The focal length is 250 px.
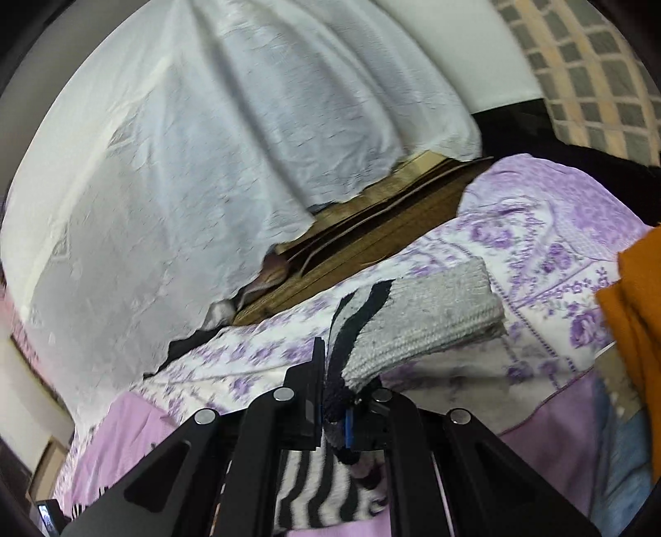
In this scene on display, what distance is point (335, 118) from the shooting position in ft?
1.376

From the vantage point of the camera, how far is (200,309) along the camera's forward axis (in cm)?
58.4

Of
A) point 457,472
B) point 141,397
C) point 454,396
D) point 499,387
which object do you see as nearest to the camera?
point 457,472

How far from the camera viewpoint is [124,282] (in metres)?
0.543

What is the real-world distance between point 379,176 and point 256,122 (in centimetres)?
26.7

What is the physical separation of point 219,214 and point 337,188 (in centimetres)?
24.6

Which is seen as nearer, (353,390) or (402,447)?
(402,447)

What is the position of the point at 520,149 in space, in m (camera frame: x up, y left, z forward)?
(0.285, -0.409, 0.386)

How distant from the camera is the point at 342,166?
45.2 cm

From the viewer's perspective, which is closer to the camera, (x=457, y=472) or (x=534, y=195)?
(x=457, y=472)

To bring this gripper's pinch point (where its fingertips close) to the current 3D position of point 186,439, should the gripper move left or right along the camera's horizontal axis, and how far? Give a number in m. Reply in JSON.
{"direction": "left", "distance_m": 0.040}

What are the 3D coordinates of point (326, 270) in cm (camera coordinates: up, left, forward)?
(2.0, 1.2, 52.8)

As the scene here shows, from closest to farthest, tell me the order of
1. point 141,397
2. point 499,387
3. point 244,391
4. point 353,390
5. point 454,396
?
point 353,390
point 499,387
point 454,396
point 244,391
point 141,397

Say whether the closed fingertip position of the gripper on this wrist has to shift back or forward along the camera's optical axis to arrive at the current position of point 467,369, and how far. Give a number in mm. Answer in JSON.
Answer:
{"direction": "forward", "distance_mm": 58}

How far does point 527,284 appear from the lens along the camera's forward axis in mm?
198

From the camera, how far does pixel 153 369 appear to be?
0.654m

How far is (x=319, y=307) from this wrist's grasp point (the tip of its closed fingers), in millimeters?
248

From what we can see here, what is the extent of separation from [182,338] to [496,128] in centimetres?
98.0

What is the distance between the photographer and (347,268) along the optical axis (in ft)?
1.726

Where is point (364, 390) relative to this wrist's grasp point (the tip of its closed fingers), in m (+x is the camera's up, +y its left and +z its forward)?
(0.001, -0.009, -0.053)

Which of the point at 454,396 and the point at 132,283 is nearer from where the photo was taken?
the point at 454,396

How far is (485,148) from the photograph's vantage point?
45.3 centimetres

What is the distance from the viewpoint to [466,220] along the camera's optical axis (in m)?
0.315

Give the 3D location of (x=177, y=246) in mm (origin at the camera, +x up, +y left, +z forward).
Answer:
(79, 360, 511)

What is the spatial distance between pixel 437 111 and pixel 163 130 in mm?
617

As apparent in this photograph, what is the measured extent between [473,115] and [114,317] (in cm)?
114.6

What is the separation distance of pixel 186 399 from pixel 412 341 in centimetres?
50.3
